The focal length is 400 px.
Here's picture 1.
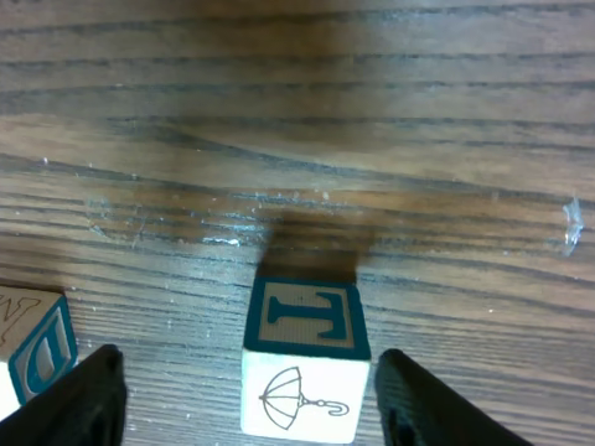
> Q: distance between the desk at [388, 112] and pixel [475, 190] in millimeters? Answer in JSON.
{"answer_mm": 31}
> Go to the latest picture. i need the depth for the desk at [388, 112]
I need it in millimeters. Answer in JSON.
{"answer_mm": 96}
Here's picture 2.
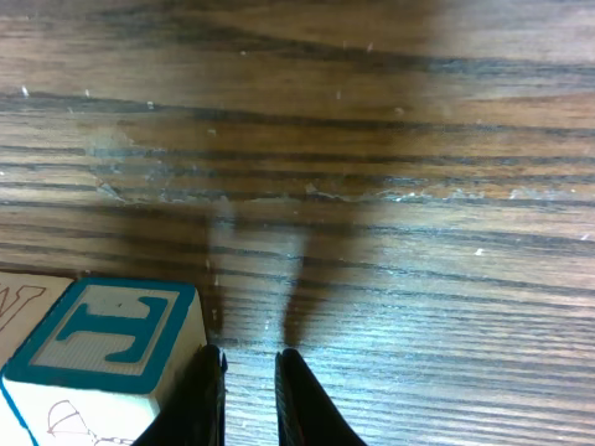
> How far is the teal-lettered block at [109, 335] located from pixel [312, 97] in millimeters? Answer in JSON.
{"answer_mm": 61}
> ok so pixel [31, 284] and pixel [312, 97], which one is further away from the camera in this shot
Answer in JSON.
{"answer": "pixel [31, 284]"}
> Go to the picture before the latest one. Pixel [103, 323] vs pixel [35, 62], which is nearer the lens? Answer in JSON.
{"answer": "pixel [35, 62]"}
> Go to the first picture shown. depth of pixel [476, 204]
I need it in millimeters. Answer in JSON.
{"answer_mm": 106}
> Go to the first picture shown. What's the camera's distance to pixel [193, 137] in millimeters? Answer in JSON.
{"answer_mm": 98}
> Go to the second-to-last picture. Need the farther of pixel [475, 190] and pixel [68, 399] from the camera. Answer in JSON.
{"answer": "pixel [475, 190]"}
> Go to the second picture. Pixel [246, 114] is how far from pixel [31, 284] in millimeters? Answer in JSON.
{"answer_mm": 67}
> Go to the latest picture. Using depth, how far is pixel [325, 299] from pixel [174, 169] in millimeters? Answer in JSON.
{"answer_mm": 43}
